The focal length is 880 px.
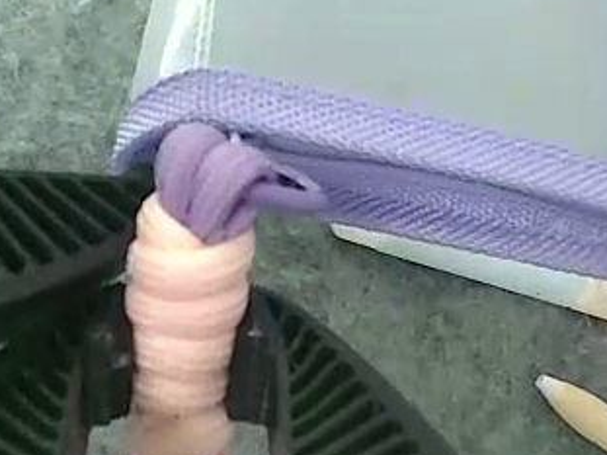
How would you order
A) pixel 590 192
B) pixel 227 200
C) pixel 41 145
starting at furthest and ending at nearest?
1. pixel 41 145
2. pixel 590 192
3. pixel 227 200

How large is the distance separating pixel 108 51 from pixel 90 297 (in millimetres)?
145

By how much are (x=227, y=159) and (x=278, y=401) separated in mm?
32

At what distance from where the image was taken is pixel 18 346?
11.4cm

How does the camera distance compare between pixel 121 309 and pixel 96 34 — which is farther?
pixel 96 34

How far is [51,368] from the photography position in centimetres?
11.1

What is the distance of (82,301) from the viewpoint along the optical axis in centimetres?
12.4

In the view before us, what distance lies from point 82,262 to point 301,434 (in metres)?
0.039

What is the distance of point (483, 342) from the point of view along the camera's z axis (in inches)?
10.39

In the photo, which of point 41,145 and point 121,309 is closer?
point 121,309

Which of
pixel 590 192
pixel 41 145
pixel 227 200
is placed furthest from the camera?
pixel 41 145

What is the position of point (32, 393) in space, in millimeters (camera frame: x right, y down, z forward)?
(-33, 20, 106)

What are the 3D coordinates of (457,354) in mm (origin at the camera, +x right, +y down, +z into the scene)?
(43, 36, 262)

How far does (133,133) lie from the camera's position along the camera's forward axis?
134 millimetres

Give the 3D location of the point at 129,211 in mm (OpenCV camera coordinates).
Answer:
(-26, -2, 131)

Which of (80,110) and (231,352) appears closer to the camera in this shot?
(231,352)

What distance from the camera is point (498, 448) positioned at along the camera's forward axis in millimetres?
261

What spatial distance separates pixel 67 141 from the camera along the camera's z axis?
250 mm

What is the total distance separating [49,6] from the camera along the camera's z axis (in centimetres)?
25.3

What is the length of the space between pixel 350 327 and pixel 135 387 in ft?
0.455

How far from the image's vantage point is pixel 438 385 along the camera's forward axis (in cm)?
26.0

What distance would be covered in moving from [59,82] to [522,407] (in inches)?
6.37

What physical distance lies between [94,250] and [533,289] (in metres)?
0.171
